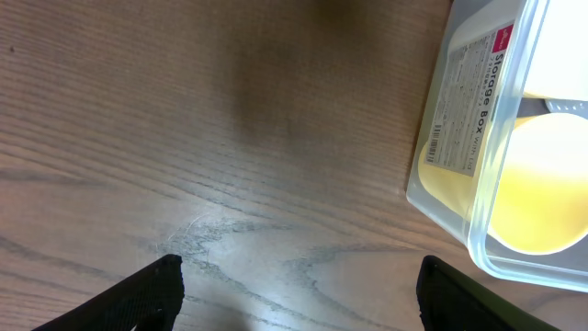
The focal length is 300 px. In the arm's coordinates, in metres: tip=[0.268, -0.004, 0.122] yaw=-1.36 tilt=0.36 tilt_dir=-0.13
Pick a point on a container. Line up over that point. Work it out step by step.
Container: at (499, 179)
Going straight down, the gripper lands at: (278, 191)
Gap right in the image ≈ 0.099 m
Gap up in the image ≈ 0.024 m
Image right, in the arm's axes = (cos(yaw), sin(yaw)) = (cos(-1.36), sin(-1.36)) = (0.209, -0.978)
Image up, in the arm's axes = (-sin(yaw), cos(yaw)) = (0.978, 0.209)
Move = gap right × image right + gap up × image up = 0.099 × (0.209, -0.978) + 0.024 × (0.978, 0.209) = (0.044, -0.092) m
Target = tip + move = (0.268, -0.004) + (0.044, -0.092) = (0.312, -0.096) m
Distance to move = √(0.044² + (-0.092)²) = 0.102 m
Already lined up (within 0.02 m)? 0.102 ≥ 0.02, so no
